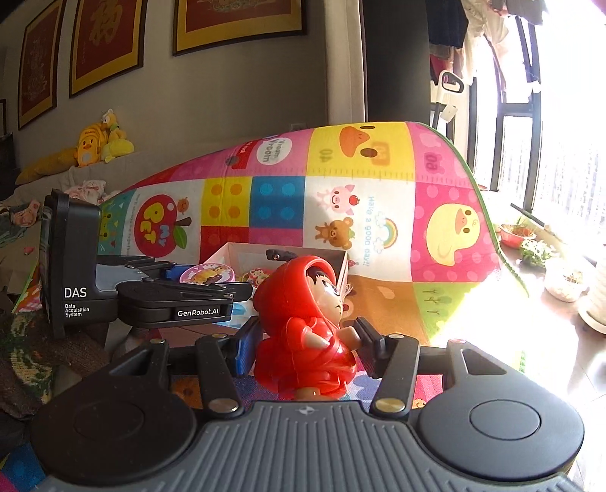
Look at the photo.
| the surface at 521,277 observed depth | 44 cm |
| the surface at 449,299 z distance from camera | 43 cm |
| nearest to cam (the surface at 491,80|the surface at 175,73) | The surface at 175,73 |
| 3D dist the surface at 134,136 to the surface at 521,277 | 175 cm |
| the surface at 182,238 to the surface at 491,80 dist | 303 cm |
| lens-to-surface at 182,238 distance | 52 cm |
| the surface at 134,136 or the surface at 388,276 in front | The surface at 388,276 |
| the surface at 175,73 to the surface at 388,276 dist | 143 cm |
